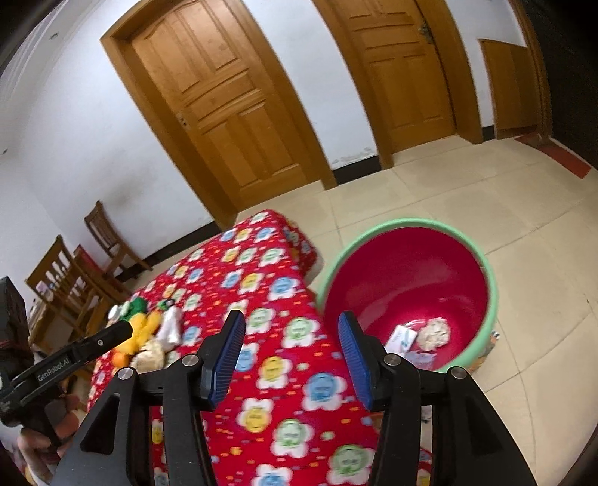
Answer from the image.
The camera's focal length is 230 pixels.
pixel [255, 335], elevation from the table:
0.0 inches.
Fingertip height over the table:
3.7 inches.
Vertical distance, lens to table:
7.7 inches.
